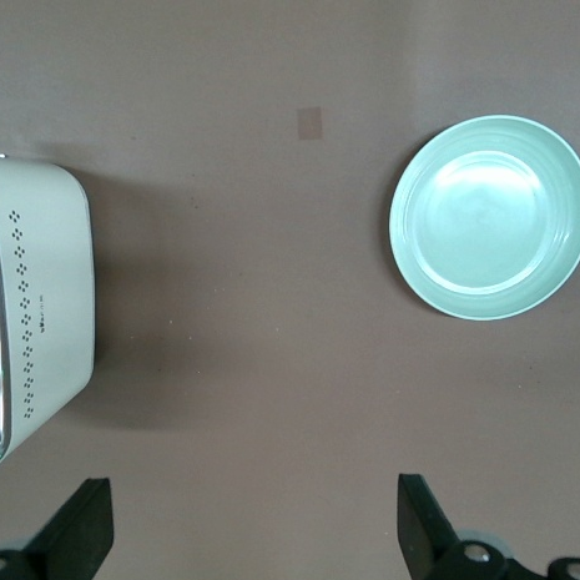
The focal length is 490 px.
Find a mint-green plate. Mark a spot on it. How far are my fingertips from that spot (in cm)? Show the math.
Where the fingertips would meet: pixel (258, 487), depth ≈ 16.4 cm
Mint-green plate: pixel (490, 215), depth ≈ 48.7 cm
Forward = object depth - fingertip depth = 48.7 - 16.4 = 32.3 cm
Right of the fingertips ≈ 21.5 cm
Down from the fingertips ≈ -15.3 cm
Straight-line distance = sqrt(forward^2 + right^2 + down^2) = sqrt(32.3^2 + 21.5^2 + (-15.3)^2) = 41.7 cm
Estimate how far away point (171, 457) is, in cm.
55.8
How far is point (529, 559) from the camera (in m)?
0.578
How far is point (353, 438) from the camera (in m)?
0.548
